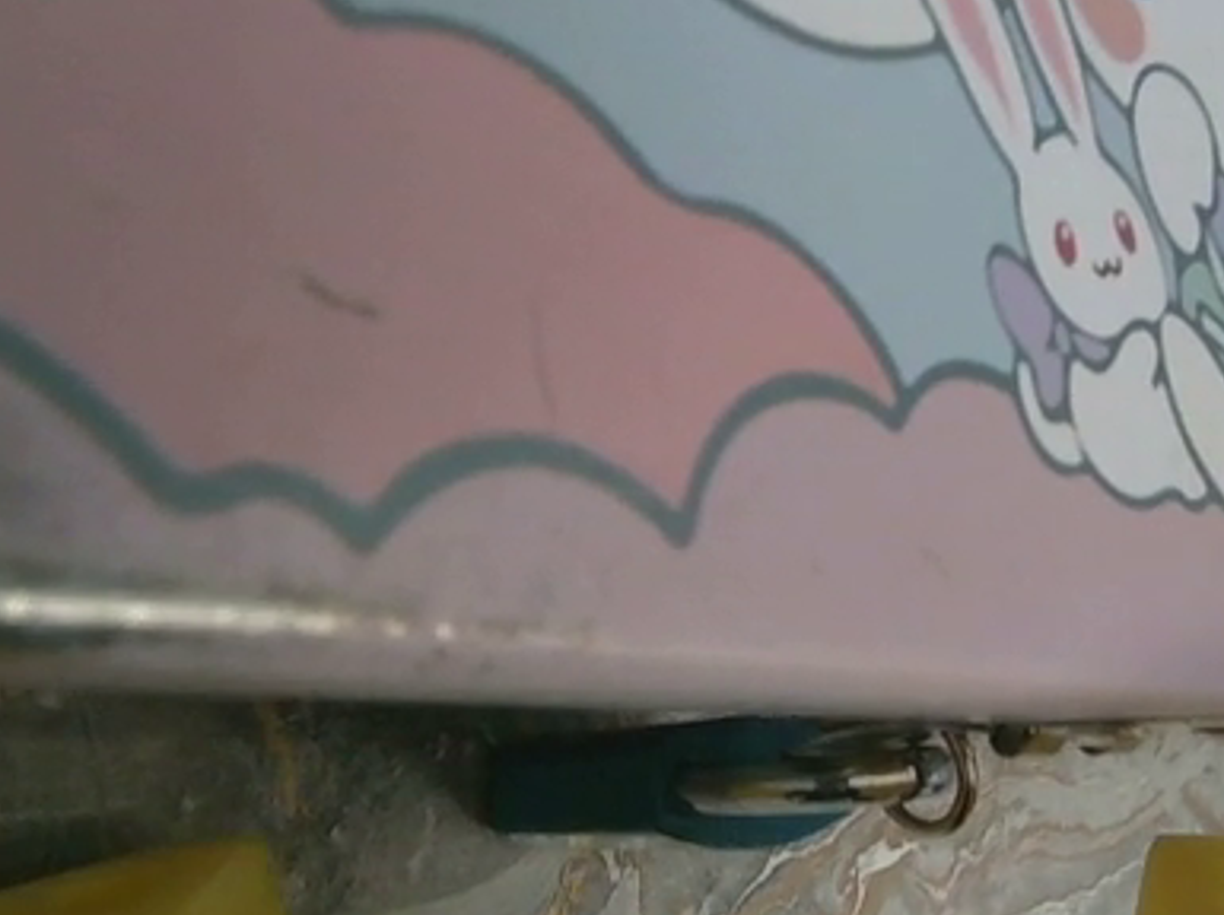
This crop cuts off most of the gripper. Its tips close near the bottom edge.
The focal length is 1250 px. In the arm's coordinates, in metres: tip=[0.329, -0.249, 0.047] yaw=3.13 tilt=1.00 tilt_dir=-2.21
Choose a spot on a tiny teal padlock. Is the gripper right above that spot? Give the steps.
Tiny teal padlock: pixel (599, 789)
Where the gripper would land: (473, 890)
Gap right in the image ≈ 0.001 m
Gap up in the image ≈ 0.009 m
Image right, in the arm's axes = (cos(yaw), sin(yaw)) = (cos(3.13), sin(3.13)) = (-1.000, 0.012)
Image up, in the arm's axes = (-sin(yaw), cos(yaw)) = (-0.012, -1.000)
Move = gap right × image right + gap up × image up = 0.001 × (-1.000, 0.012) + 0.009 × (-0.012, -1.000) = (-0.001, -0.009) m
Goal = tip + move = (0.329, -0.249) + (-0.001, -0.009) = (0.328, -0.258) m
Distance to move = √((-0.001)² + (-0.009)²) = 0.009 m
Lined up (within 0.02 m)? 0.009 < 0.02, so yes
